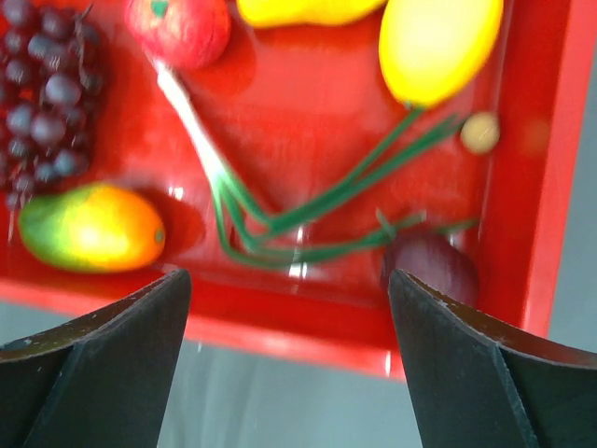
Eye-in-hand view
### Distance of the surface at column 588, row 346 from the lens? Give it in cm.
25.1

### Next: the surface at column 431, row 88 or the surface at column 351, row 418, which is closer to the camera?
surface at column 431, row 88

### How much distance separates the camera from the surface at column 204, row 300? Give it in cm.
25.2

### Tell me if the surface at column 364, row 52 is beyond 50 centimetres from the camera. Write 1 for yes and 0 for no.
0

### Guess how far the surface at column 46, row 349 is from the lens. Give it in cm.
7.0

